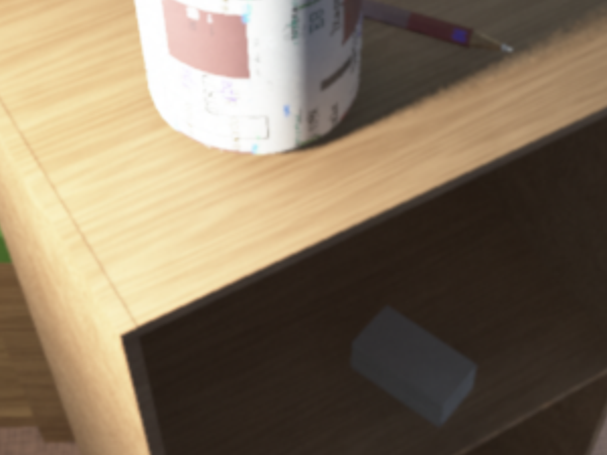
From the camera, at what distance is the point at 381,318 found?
2.134 feet

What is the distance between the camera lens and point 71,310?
47.8cm

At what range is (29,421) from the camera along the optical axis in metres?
0.914

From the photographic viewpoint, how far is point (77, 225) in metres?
0.417

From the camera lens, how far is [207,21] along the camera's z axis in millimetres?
381
